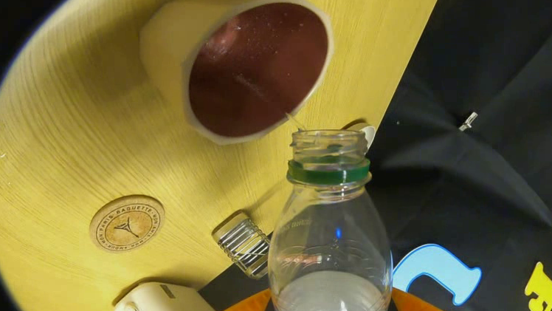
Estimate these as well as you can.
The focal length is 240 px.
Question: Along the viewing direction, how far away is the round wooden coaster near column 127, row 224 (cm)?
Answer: roughly 24.2 centimetres

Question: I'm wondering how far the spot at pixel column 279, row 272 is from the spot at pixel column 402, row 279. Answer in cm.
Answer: roughly 61.8 centimetres

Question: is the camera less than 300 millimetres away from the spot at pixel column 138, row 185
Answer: yes

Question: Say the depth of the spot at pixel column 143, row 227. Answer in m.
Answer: roughly 0.272 metres

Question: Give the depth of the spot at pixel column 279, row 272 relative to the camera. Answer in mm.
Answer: roughly 95 millimetres

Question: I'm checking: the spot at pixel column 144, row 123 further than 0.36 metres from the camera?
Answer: no

